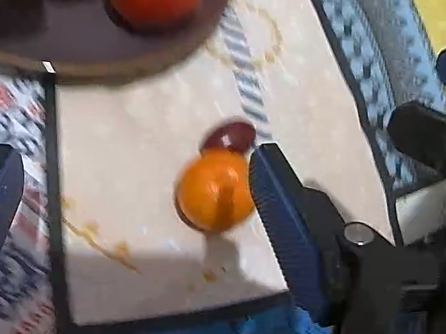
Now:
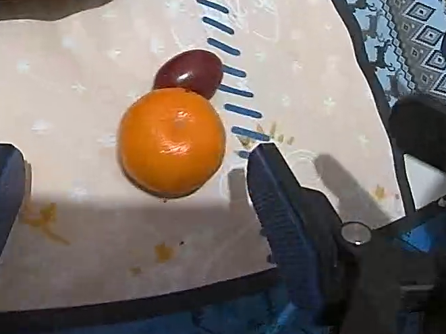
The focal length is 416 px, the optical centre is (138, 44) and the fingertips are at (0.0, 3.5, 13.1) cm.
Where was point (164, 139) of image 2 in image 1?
[215, 190]
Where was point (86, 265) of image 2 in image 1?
[151, 286]
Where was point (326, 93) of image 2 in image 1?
[335, 152]
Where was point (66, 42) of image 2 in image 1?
[131, 109]
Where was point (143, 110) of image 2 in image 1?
[194, 166]
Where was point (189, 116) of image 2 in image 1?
[229, 169]
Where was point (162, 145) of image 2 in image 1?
[213, 195]
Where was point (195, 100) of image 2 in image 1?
[233, 157]
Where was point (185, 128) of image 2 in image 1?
[230, 182]
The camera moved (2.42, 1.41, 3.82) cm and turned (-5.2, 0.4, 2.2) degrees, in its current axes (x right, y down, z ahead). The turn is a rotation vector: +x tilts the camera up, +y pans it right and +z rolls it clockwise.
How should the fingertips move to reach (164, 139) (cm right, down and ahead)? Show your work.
In image 1: (215, 190)
Lens distortion: too large to triangulate
Depth ~ 12.3 cm
Right of the camera = (x - centre x) * depth / focal length = (164 - 138) * 12.3 / 416 = 0.8 cm
Down from the camera = (y - centre y) * depth / focal length = (139 - 44) * 12.3 / 416 = 2.8 cm
Offset = (right, down, depth) - fingertips = (0.8, 2.8, 12.3) - (0.0, 3.5, 13.1) = (0.8, -0.7, -0.8) cm
If I closed now, would that point be between the fingertips? yes
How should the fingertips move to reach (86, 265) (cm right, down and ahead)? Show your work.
In image 1: (151, 286)
Lens distortion: too large to triangulate
Depth ~ 11.6 cm
Right of the camera ~ -1.6 cm
Down from the camera ~ 6.9 cm
Offset = (right, down, depth) - fingertips = (-1.6, 6.9, 11.6) - (0.0, 3.5, 13.1) = (-1.6, 3.4, -1.5) cm
If I closed now, would that point be between the fingertips? no
